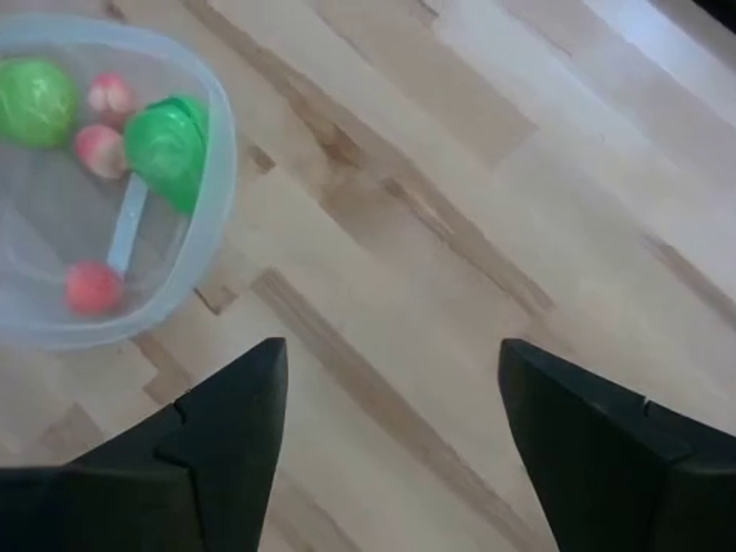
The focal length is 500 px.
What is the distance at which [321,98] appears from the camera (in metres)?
0.319

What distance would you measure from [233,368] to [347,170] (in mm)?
237

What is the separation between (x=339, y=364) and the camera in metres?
0.288

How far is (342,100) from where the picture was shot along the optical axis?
31.9 centimetres

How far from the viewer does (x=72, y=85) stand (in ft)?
0.931

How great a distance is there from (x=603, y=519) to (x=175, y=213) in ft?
0.928

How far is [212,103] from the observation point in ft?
0.846

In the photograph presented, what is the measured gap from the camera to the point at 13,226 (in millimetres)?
294

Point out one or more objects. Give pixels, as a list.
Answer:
- clear round tupperware [55, 192]

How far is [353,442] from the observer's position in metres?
0.280

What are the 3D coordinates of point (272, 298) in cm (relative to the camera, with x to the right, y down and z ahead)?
(-5.6, 1.3, 29.5)

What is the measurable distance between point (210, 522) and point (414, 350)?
0.762 ft

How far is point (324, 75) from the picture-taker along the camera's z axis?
0.322 meters

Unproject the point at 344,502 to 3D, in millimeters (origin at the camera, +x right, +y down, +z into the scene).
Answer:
(-13, 124, 273)

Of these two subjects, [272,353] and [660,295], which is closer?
[272,353]

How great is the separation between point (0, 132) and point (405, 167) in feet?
0.754

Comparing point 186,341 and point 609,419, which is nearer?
point 609,419

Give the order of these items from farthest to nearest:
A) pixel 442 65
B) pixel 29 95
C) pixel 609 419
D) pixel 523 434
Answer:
pixel 442 65 > pixel 29 95 > pixel 523 434 > pixel 609 419
